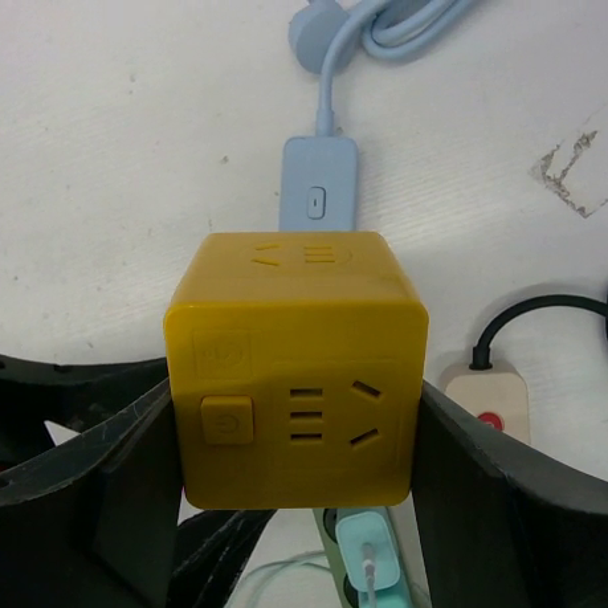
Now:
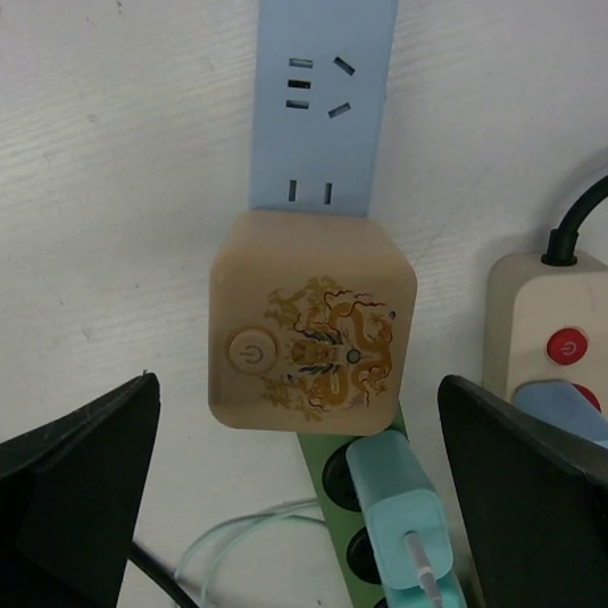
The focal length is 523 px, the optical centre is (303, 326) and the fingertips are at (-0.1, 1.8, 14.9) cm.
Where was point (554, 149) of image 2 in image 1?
[471, 295]
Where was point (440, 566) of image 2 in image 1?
[389, 573]
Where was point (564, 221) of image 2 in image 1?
[480, 341]
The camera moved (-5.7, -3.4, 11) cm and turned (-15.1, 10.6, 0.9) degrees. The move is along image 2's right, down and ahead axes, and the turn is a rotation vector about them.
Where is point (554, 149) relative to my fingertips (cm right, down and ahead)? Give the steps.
Match in image 1: (471, 295)
Lens distortion: small
With the camera's turn undone = (471, 295) rotated by (15.1, -10.6, -0.9) degrees = (373, 153)
Shift in x = 373 - 554 = -181 px
Pixels from centre = 373 - 303 = 70 px
Depth = (focal length * move right - pixels from centre * move ahead) / shift = (523 * (-5.7) - 70 * 11) / (-181) = (-2981.1 - 770) / (-181) = -3751.1 / (-181) = 20.7 cm
Right of the camera: about 10.1 cm
Down from the camera: about -7.1 cm
From the fingertips = (right, down, depth) - fingertips = (10.1, -7.1, 20.7) - (-0.1, 1.8, 14.9) = (10.2, -8.9, 5.8) cm
If I closed now, would that point be between the fingertips? no
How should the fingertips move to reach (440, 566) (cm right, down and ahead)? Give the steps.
Match in image 1: (389, 573)
Lens distortion: small
With the camera's turn undone = (389, 573) rotated by (15.1, -10.6, -0.9) degrees = (290, 417)
Shift in x = 290 - 440 = -150 px
Pixels from centre = 290 - 303 = -13 px
Depth = (focal length * move right - pixels from centre * move ahead) / shift = (523 * (-5.7) - (-13) * 11) / (-150) = (-2981.1 - (-143)) / (-150) = -2838.1 / (-150) = 18.9 cm
Right of the camera = (x - centre x) * depth / focal length = (440 - 303) * 18.9 / 523 = 5.0 cm
Down from the camera = (y - centre y) * depth / focal length = (566 - 326) * 18.9 / 523 = 8.7 cm
From the fingertips = (right, down, depth) - fingertips = (5.0, 8.7, 18.9) - (-0.1, 1.8, 14.9) = (5.1, 6.9, 4.0) cm
If I closed now, would that point be between the fingertips? no
